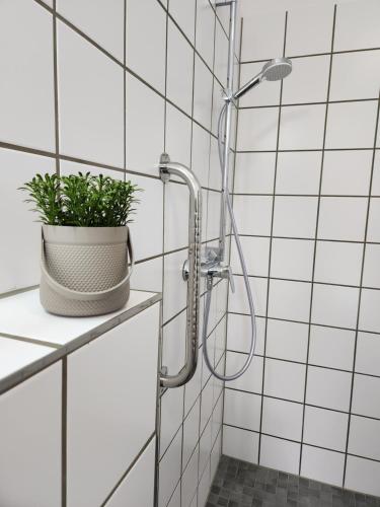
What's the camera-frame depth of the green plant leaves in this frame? 0.558 metres
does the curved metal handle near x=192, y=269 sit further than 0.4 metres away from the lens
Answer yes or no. Yes
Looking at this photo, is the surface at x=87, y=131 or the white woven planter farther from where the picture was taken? The surface at x=87, y=131
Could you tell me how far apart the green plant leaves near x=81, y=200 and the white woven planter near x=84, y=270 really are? 0.091 metres
